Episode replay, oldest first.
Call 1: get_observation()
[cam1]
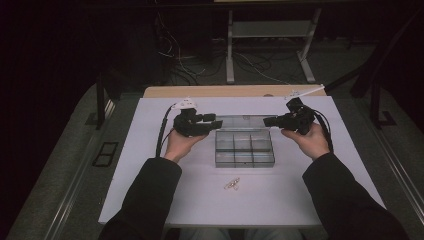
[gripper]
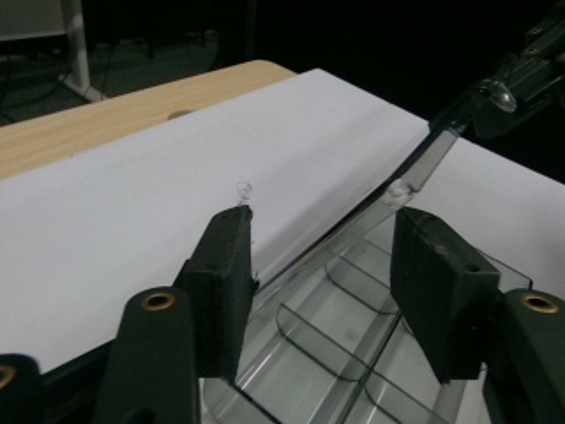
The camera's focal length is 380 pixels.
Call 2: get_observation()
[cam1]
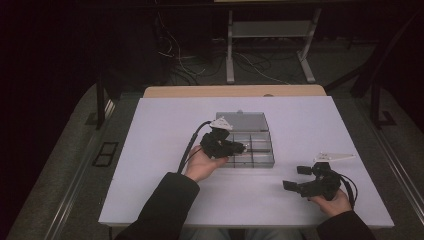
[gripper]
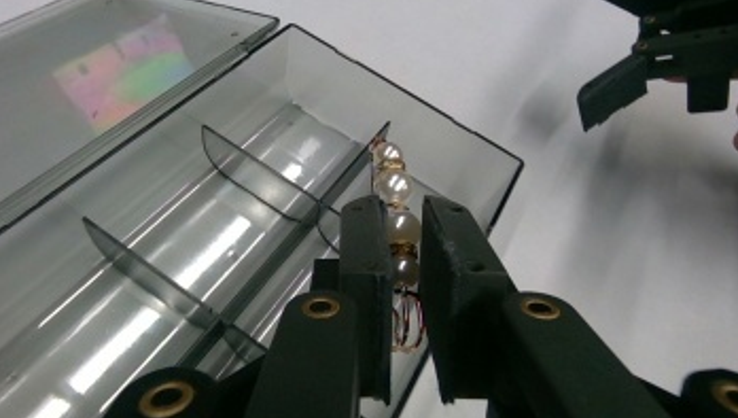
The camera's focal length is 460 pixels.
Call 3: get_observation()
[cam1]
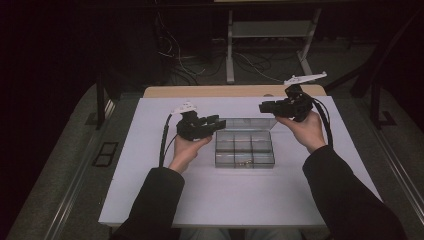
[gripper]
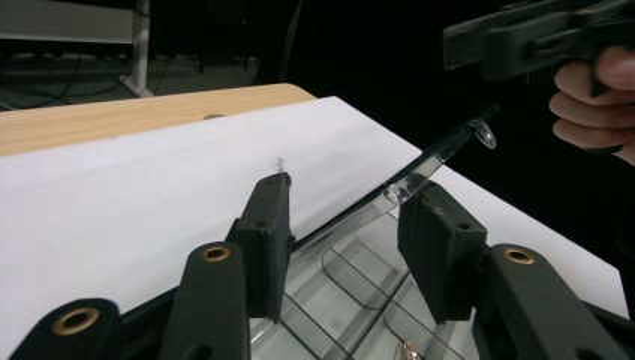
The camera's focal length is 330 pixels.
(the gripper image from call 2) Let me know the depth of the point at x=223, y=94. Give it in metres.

~0.190 m

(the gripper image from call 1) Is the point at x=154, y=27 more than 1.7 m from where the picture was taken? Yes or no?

Yes

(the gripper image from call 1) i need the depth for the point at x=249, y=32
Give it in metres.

~1.366 m

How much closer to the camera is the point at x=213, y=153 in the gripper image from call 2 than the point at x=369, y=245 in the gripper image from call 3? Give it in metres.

0.108 m

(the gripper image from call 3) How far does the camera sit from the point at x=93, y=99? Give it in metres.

~1.495 m

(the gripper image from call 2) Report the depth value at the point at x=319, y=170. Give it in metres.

~0.222 m

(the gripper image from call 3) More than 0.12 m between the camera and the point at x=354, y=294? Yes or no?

Yes

